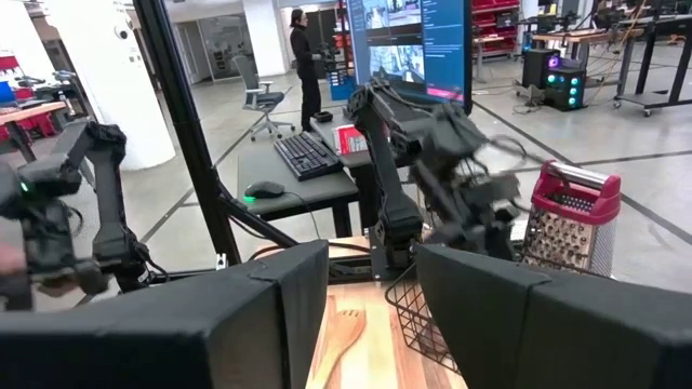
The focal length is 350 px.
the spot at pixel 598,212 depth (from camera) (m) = 0.523
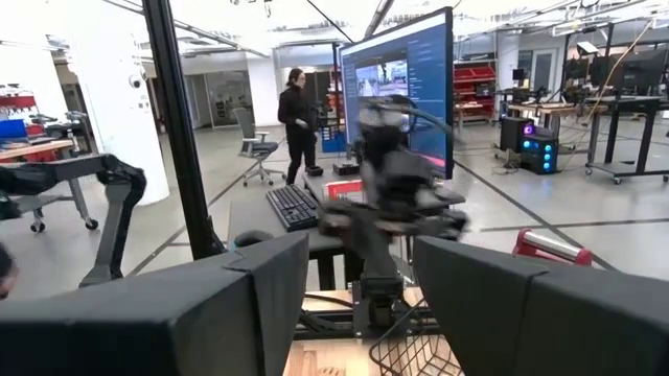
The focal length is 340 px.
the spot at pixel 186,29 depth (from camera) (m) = 5.190
